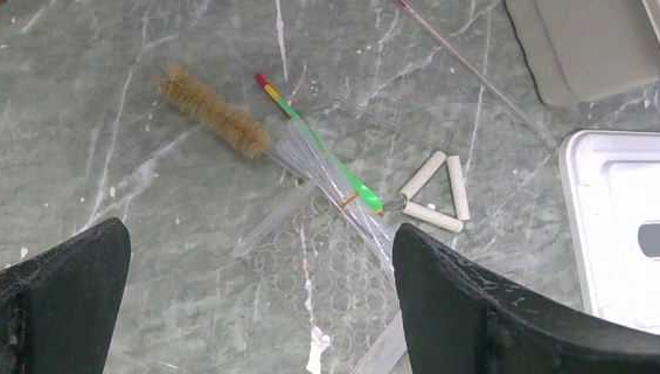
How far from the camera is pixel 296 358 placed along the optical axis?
1.197 ft

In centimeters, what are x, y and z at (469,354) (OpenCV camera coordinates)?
(2.5, 3.0, 9.4)

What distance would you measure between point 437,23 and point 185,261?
0.311 meters

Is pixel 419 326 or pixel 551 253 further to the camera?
pixel 551 253

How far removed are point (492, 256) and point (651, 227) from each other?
17.5 cm

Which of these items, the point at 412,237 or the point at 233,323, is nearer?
the point at 412,237

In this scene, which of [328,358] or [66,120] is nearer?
[66,120]

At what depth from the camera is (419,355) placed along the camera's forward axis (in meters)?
0.124

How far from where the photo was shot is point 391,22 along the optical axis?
1.485 ft

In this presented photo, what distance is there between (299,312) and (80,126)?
8.08 inches

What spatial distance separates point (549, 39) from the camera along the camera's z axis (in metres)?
0.465

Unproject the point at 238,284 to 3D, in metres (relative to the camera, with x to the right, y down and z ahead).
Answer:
(-0.066, 0.070, 0.359)

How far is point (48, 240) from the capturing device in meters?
0.314

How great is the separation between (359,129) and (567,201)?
21.5 centimetres

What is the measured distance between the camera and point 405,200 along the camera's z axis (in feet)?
1.382

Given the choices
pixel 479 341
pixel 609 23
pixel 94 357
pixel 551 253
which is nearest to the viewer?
pixel 479 341

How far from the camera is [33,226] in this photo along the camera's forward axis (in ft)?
1.024

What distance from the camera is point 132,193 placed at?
0.340 m

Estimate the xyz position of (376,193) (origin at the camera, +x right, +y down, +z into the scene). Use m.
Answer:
(0.037, 0.005, 0.414)

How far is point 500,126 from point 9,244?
411 millimetres

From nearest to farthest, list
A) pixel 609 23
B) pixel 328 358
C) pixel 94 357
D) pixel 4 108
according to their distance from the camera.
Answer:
pixel 94 357 < pixel 4 108 < pixel 328 358 < pixel 609 23

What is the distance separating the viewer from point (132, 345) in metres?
0.324

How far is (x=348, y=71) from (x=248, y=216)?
0.498 ft
